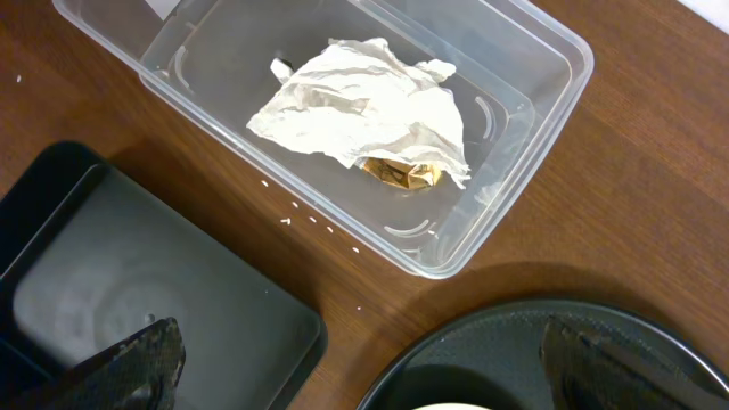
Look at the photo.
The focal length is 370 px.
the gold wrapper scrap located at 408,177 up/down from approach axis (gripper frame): down 39 millimetres
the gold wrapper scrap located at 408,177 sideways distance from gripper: right 34 millimetres
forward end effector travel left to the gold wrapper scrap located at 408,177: 209 millimetres
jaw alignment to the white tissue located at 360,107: left 4 millimetres; up 13 millimetres
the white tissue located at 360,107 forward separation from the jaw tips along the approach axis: 227 millimetres
